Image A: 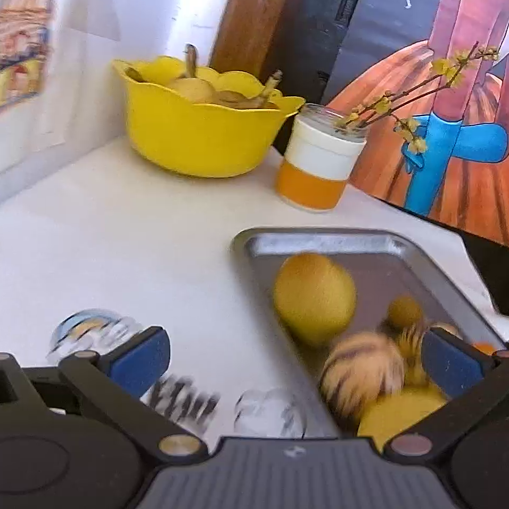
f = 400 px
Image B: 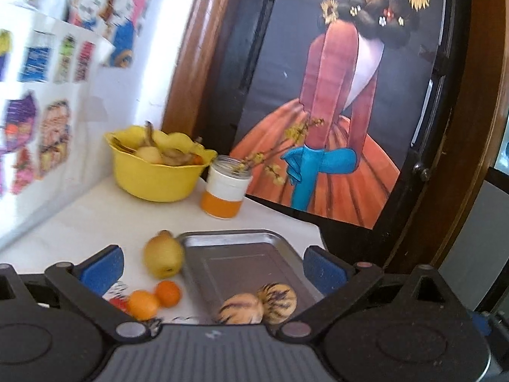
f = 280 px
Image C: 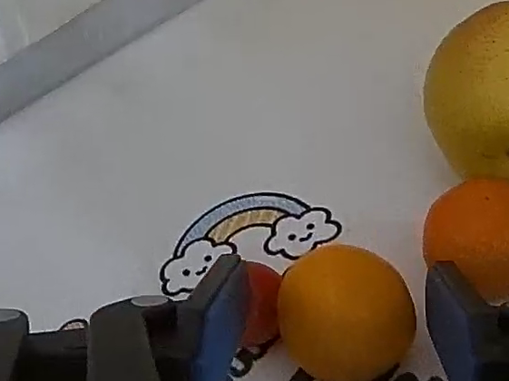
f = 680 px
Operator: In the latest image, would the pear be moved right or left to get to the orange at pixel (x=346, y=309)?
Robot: left
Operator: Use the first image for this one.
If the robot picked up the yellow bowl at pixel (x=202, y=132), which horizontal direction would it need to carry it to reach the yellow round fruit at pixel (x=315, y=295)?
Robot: right
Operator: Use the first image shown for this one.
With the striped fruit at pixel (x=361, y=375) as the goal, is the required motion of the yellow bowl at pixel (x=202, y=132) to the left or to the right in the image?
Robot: right
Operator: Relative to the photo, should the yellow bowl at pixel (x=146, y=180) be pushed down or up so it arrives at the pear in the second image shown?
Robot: down
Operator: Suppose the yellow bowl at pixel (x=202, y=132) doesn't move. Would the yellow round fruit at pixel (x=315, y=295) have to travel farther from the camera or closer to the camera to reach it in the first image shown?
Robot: farther
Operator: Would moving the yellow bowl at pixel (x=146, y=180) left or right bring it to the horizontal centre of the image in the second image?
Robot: right
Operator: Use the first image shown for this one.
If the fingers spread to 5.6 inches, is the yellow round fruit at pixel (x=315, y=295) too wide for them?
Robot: nope
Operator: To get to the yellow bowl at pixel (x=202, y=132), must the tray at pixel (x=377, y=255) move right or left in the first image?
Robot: left
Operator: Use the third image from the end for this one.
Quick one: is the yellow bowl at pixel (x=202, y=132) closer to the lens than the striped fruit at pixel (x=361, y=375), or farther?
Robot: farther
